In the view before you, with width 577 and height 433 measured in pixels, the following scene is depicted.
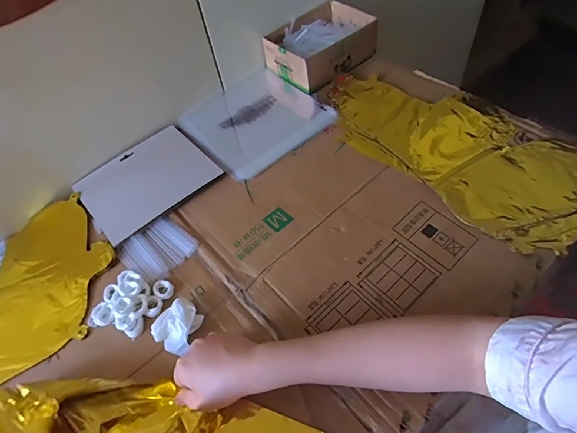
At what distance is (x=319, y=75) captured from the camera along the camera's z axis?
2.326 feet

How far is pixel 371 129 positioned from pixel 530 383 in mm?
447

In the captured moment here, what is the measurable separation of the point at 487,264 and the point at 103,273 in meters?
0.510

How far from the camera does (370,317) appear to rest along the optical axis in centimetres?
46.3

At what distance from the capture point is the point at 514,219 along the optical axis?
0.528 meters

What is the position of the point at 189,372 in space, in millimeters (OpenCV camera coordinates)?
(-99, 156, 385)

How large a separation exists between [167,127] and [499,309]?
0.587 meters

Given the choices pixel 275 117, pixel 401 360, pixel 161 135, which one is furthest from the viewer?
pixel 275 117

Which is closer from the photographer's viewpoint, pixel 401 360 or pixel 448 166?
pixel 401 360

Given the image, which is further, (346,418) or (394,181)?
(394,181)

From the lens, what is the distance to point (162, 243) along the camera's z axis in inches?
21.49

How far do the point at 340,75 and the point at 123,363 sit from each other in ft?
2.008

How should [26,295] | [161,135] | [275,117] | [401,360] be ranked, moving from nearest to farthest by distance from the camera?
1. [401,360]
2. [26,295]
3. [161,135]
4. [275,117]

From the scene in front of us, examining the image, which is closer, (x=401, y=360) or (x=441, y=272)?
(x=401, y=360)

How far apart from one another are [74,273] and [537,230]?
0.633 meters

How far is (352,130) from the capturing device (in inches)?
25.72

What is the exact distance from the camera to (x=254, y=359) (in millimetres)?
367

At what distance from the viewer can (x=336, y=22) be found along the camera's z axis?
2.625 ft

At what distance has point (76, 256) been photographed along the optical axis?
1.794 ft

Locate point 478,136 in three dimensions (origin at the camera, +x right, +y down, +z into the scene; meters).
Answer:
(0.315, -0.132, 0.634)

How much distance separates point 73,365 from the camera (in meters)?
0.459

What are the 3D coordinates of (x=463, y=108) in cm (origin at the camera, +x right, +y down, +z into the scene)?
(29.4, -18.2, 64.6)

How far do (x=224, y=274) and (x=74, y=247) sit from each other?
0.761ft
